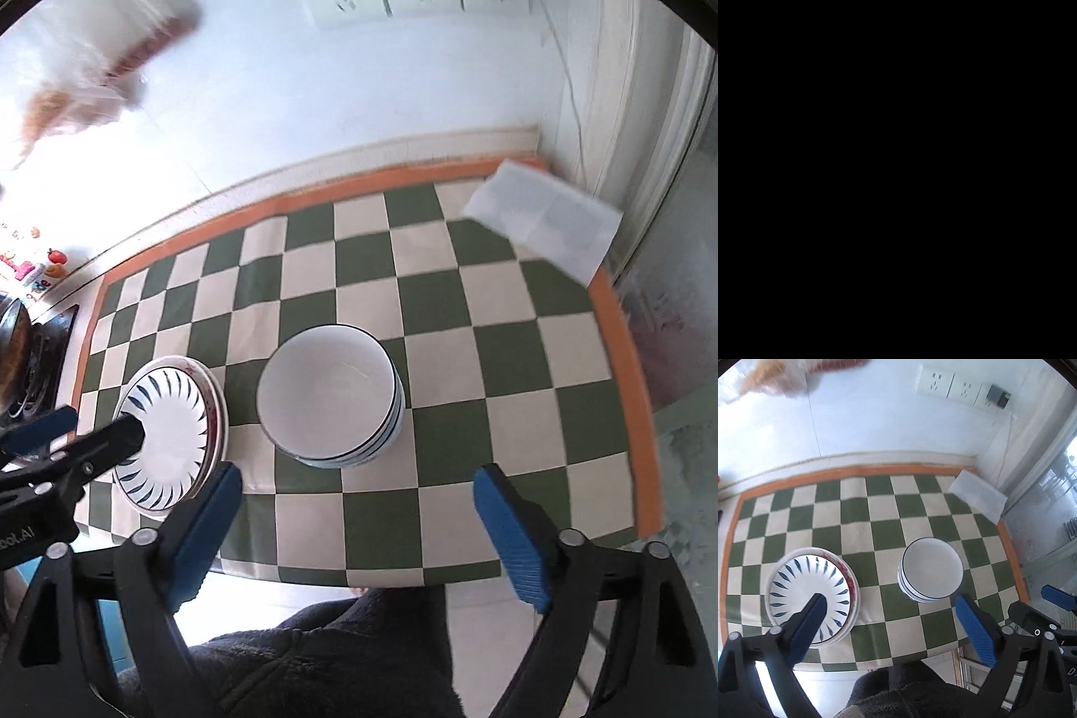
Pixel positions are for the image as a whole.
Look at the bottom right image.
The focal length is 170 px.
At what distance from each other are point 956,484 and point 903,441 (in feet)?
0.696

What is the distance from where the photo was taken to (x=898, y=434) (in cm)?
43.0

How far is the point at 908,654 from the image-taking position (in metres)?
0.287

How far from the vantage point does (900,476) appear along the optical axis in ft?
1.617

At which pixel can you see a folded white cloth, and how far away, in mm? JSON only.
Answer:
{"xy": [977, 494], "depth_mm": 495}

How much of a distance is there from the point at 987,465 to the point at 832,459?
53.9 cm

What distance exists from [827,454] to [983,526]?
0.515 meters

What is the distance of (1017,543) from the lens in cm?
53.1

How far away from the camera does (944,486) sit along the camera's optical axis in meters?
0.502

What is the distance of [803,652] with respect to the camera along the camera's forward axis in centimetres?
6.7

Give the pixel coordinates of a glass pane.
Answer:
[1068, 513]

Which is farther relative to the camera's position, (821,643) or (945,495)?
(945,495)

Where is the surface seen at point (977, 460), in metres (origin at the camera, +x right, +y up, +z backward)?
(0.309, 0.302, -0.554)

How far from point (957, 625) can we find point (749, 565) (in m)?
0.540

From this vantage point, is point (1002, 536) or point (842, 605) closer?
point (842, 605)

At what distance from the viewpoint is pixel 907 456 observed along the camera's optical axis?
505 mm

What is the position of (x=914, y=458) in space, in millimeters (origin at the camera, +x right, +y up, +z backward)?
(57, 267, -514)

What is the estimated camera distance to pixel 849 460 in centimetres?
46.9

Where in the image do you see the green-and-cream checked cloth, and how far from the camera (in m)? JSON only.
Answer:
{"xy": [861, 513], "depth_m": 0.417}

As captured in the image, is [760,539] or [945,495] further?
[945,495]
